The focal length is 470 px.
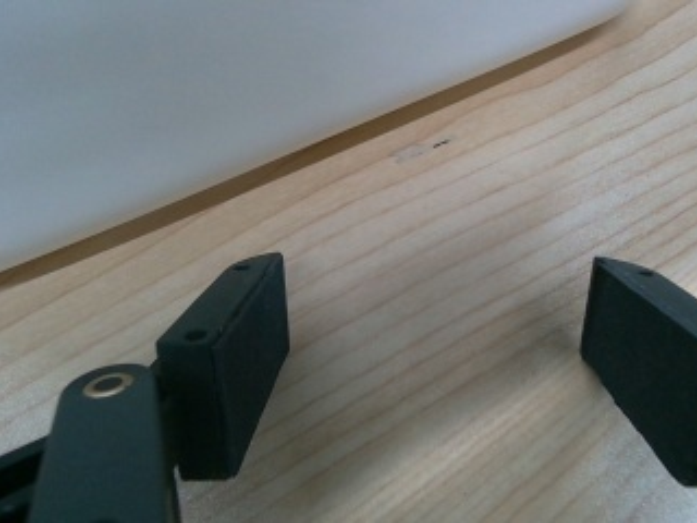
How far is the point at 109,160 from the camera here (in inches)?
4.07

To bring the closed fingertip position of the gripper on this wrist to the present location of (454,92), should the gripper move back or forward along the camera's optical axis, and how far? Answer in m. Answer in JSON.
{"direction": "forward", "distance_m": 0.031}

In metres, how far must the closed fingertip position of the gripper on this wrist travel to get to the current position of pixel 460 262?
0.011

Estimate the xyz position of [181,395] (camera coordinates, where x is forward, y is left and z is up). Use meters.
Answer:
(0.067, 0.023, -0.019)

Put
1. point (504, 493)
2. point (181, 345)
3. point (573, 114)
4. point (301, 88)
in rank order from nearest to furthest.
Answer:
1. point (181, 345)
2. point (504, 493)
3. point (301, 88)
4. point (573, 114)

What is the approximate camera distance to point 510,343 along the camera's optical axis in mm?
104

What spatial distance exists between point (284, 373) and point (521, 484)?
5.4 cm

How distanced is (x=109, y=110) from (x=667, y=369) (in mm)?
108

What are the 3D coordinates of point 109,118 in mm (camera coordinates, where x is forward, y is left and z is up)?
(97, 46, 28)

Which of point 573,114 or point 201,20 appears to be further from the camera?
point 573,114

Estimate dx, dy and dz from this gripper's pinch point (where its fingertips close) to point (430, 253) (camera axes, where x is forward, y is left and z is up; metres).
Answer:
(0.005, -0.001, 0.010)

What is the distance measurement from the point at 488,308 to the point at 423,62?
65 millimetres

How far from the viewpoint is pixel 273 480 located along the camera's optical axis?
0.094 metres

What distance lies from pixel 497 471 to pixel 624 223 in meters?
0.071

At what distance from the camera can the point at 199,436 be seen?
0.068 meters

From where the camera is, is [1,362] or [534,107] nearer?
[1,362]

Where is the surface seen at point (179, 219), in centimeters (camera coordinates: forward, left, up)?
(12.7, 4.3, 1.1)

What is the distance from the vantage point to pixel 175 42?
0.091 meters

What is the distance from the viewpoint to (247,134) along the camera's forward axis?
113mm

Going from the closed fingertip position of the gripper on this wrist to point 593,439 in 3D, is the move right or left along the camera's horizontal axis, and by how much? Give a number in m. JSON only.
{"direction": "right", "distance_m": 0.030}

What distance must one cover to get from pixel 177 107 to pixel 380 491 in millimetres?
88

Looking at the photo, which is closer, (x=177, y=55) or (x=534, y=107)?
(x=177, y=55)

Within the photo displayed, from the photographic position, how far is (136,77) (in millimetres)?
93

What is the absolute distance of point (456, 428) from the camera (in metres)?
0.096

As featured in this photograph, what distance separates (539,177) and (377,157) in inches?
1.77

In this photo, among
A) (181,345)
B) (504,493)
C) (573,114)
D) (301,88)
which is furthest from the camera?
(573,114)

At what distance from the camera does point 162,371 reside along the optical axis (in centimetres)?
6.7
